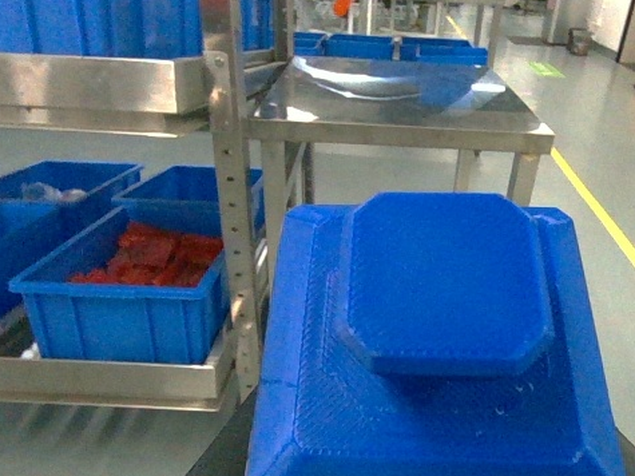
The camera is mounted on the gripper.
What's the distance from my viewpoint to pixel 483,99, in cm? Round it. 115 centimeters
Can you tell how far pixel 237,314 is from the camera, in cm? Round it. 111 centimeters
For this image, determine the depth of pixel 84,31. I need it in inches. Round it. 30 inches
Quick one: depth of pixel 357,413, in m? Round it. 0.06 meters
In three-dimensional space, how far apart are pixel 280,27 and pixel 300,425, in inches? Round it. 59 inches
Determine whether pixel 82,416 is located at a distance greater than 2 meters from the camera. no
